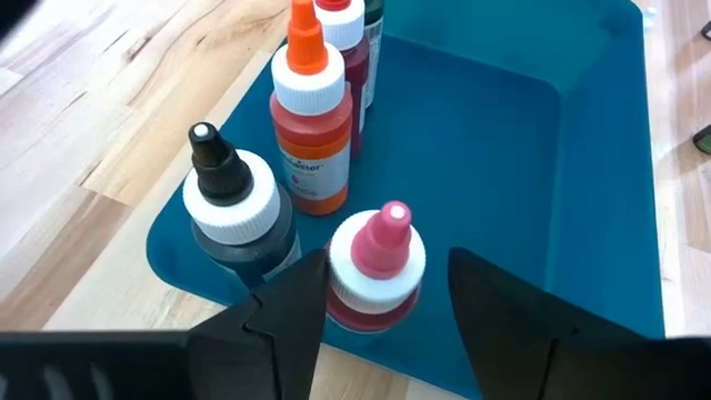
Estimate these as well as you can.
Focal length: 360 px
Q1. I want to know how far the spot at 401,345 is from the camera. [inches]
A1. 7.2 inches.

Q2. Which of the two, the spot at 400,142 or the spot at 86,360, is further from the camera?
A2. The spot at 400,142.

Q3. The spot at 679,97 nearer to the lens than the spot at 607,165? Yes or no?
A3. No.

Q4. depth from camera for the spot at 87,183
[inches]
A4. 8.4 inches.

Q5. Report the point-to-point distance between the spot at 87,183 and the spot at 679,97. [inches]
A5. 17.0 inches.

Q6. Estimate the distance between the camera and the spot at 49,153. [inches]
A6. 8.7 inches.

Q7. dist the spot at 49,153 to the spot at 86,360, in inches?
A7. 10.0 inches.

